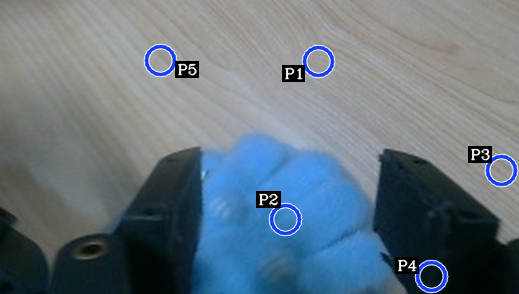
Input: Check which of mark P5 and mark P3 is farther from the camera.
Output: mark P5
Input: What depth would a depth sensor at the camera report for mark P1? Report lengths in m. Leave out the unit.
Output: 0.205
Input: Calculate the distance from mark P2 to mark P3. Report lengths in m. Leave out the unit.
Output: 0.096
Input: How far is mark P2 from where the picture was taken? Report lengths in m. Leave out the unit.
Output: 0.145
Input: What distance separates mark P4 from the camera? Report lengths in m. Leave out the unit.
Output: 0.078
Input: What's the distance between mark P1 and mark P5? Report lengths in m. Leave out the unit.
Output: 0.083
